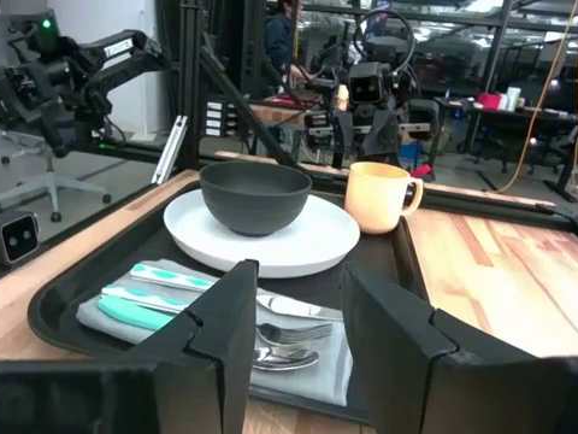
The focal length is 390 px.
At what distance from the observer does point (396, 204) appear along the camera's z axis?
22.60 inches

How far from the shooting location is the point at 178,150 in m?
0.79

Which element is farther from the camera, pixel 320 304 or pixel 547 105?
pixel 547 105

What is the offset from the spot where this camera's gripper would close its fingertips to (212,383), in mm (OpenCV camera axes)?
(-16, 7, -51)

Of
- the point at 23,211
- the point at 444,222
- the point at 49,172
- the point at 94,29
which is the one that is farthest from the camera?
the point at 94,29

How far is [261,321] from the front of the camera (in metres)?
0.35

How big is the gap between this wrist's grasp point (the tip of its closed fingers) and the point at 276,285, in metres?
0.33

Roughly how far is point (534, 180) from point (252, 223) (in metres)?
4.50

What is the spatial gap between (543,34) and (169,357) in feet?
15.80

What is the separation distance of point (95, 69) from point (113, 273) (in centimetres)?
56.9

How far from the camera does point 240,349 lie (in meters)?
0.08

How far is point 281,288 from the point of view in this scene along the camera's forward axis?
43.1 centimetres

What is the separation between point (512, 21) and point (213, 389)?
15.543ft

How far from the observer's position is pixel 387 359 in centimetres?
7.4

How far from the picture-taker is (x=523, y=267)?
55.7 centimetres

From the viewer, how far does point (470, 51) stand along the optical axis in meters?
3.95

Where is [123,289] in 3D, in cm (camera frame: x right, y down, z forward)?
(-15.3, 6.7, 35.3)

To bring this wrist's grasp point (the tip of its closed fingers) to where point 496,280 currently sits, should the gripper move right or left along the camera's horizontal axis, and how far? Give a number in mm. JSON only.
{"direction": "right", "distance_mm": 261}

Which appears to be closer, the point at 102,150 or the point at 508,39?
the point at 102,150

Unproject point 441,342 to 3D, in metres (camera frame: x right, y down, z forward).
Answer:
(0.024, 0.020, 0.063)

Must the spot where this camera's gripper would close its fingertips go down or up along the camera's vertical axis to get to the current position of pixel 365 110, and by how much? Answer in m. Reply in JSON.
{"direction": "up", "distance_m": 0.175}

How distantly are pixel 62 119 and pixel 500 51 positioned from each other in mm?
4268

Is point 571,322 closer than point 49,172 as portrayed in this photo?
Yes

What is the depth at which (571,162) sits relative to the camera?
3932mm

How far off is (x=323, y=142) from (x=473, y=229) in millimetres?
295

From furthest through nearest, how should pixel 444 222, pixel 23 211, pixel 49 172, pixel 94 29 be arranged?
pixel 94 29 > pixel 49 172 > pixel 444 222 > pixel 23 211

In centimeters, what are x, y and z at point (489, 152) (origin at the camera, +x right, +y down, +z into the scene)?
(203.8, -65.7, 407.9)
